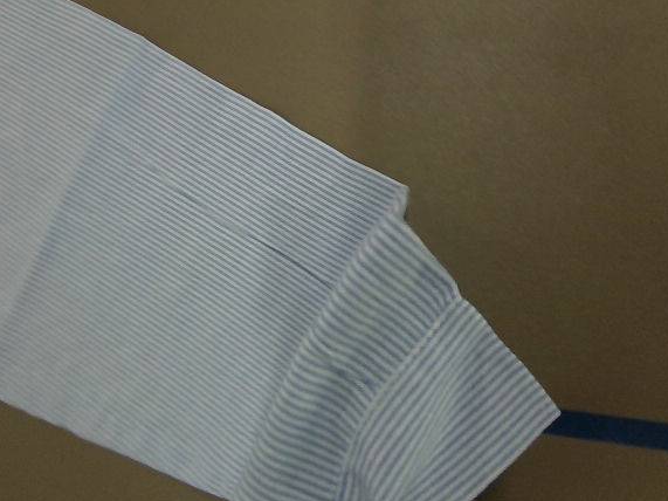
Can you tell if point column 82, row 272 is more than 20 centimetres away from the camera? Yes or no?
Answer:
yes
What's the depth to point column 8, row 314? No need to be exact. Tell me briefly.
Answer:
Depth: 25 centimetres.
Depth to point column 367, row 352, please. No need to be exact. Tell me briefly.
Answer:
Maybe 18 centimetres.
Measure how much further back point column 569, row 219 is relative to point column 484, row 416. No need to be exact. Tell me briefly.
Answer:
Depth difference is 5 centimetres.
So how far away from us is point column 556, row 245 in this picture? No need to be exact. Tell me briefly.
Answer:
Roughly 22 centimetres.
